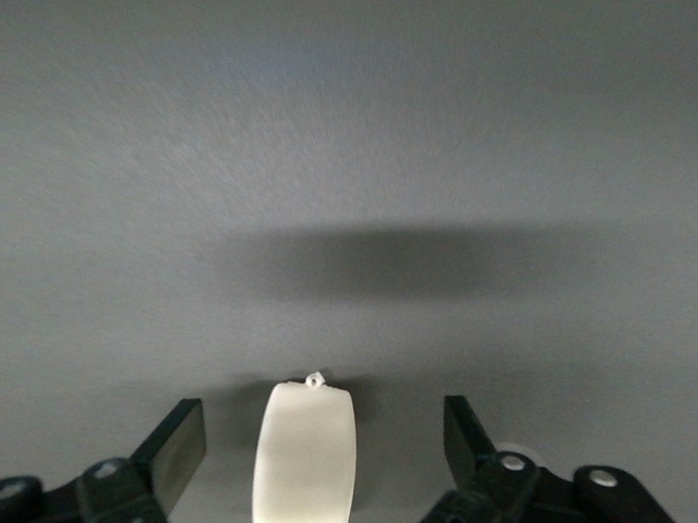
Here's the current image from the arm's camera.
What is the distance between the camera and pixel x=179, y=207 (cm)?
17
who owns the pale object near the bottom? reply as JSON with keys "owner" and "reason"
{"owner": null, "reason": "can't tell ownership from the photo"}
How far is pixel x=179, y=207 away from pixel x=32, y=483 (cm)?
10
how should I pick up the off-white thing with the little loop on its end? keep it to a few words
Grip gently by its sides, avoid the loop
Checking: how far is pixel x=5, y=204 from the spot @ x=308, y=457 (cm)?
15
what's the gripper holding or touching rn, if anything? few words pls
Nothing, jaws are open
